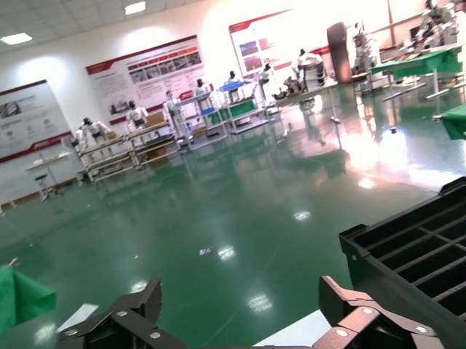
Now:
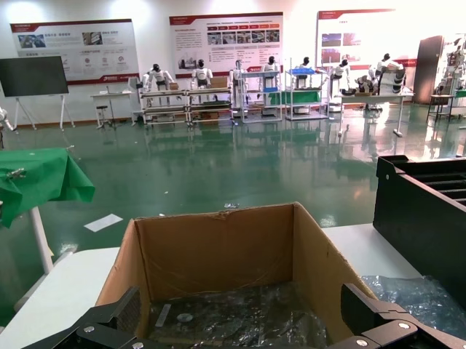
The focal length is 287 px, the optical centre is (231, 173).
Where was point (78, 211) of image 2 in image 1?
[45, 312]
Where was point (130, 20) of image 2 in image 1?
[45, 81]
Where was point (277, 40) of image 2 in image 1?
[199, 61]
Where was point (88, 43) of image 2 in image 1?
[5, 115]
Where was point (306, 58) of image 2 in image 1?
[232, 72]
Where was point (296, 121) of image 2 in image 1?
[241, 133]
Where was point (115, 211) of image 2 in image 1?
[87, 296]
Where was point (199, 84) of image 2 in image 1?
[137, 125]
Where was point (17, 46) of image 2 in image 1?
out of view
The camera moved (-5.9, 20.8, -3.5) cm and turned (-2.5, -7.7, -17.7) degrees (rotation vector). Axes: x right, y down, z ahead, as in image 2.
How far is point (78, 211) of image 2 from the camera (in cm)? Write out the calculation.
Match in image 1: (45, 312)
Lens distortion: small
Without the rotation = (45, 312) rotated by (2.5, 7.7, 17.7) degrees = (70, 236)
Disparity in y = 236 − 211 = 25 px
Pixels from centre = 236 − 173 = 63 px
Depth = (focal length × move down − pixels from centre × move ahead) / disparity = (287 × 20.8 − 63 × (-3.5)) / 25 = (5969.6 − (-220.5)) / 25 = 6190.1 / 25 = 247.6 cm
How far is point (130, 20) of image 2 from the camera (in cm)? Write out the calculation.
Match in image 1: (45, 81)
Lens distortion: small
Without the rotation = (45, 81) rotated by (2.5, 7.7, 17.7) degrees = (128, 29)
Disparity in y = 29 − 20 = 9 px, too small to triangulate
Depth ≈ 577.1 cm
